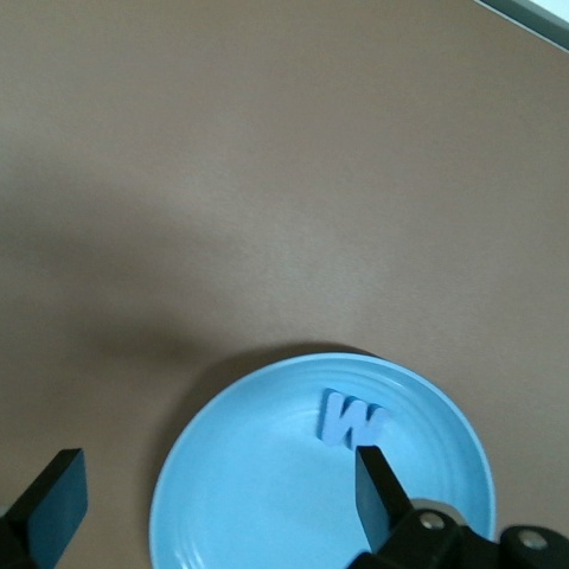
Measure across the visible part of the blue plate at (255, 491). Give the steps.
Real span: about 18.2 cm
Edge pixels: (166, 461), (486, 461)
Span in the image = 486 - 166 = 320 px
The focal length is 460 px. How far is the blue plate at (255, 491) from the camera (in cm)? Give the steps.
Distance = focal length * real span / span in the image = 460 * 18.2 / 320 = 26.2 cm
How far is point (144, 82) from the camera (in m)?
0.254
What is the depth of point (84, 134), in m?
0.252
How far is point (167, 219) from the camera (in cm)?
25.9
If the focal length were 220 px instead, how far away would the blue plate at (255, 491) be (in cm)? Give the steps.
Distance = focal length * real span / span in the image = 220 * 18.2 / 320 = 12.5 cm
